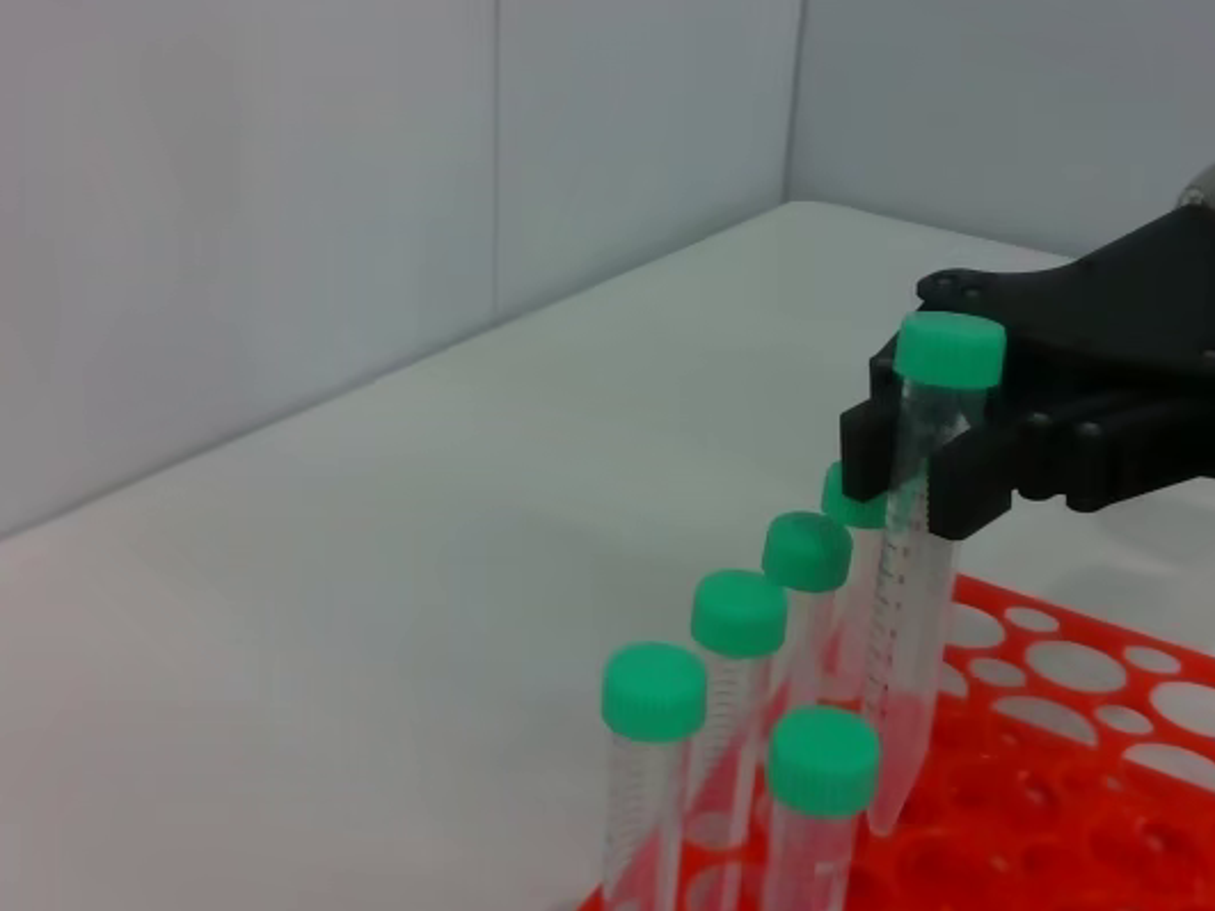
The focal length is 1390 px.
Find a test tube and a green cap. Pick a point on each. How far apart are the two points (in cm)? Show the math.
Test tube: at (950, 355), depth ≈ 31.5 cm
Green cap: at (822, 747), depth ≈ 25.9 cm
Difference across the image ≈ 8.6 cm
Depth difference = 31.5 - 25.9 = 5.6 cm
Straight-line distance = sqrt(difference across the image^2 + depth difference^2) = sqrt(8.6^2 + 5.6^2) = 10.3 cm
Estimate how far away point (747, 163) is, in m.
1.00
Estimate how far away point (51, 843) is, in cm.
38.8
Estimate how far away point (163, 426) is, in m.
0.59
